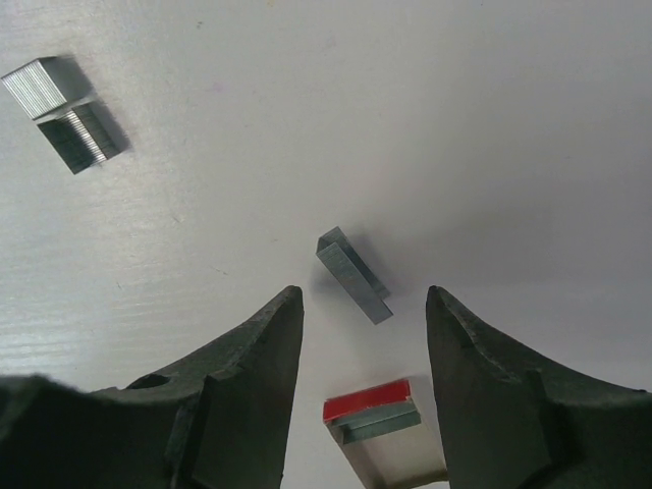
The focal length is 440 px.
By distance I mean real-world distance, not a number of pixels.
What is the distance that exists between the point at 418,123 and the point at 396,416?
0.12m

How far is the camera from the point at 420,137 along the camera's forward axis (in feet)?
0.44

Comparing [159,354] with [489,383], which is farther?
[159,354]

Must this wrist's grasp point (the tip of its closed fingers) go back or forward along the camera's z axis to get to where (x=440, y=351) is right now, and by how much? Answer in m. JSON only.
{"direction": "back", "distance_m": 0.031}

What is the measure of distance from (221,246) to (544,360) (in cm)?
10.9

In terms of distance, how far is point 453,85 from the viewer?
0.12 meters

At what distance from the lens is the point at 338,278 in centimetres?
15.0

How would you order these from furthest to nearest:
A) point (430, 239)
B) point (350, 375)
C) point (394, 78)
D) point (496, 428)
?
point (350, 375)
point (430, 239)
point (394, 78)
point (496, 428)

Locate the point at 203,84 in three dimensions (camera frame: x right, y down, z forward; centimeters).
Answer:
(-3.5, -4.7, 13.1)

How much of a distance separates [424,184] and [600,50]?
0.06m

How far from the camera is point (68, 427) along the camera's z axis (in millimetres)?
39

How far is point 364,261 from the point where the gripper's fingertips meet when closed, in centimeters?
1.2

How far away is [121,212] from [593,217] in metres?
0.16

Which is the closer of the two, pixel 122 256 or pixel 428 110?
pixel 428 110

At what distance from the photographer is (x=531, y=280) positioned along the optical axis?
153mm

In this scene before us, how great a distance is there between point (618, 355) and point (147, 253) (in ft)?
0.61

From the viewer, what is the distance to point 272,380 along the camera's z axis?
0.330ft

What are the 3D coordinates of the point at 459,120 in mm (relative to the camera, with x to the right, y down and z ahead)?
(41, -38, 130)

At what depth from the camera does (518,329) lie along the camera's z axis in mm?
164

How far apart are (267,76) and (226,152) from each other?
0.03 m

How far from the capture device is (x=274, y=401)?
102mm

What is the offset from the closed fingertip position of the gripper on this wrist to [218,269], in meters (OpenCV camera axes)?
(-0.051, -0.008, 0.011)

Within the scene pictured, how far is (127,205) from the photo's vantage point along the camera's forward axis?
0.15 m

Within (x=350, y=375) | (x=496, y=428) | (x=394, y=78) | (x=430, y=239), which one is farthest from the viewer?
(x=350, y=375)

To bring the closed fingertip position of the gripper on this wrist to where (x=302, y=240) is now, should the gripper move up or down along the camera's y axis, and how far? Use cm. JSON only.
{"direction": "up", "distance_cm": 1.8}

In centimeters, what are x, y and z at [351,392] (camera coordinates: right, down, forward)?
(1.1, 6.2, 18.3)

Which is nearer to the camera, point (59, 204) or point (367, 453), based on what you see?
point (59, 204)
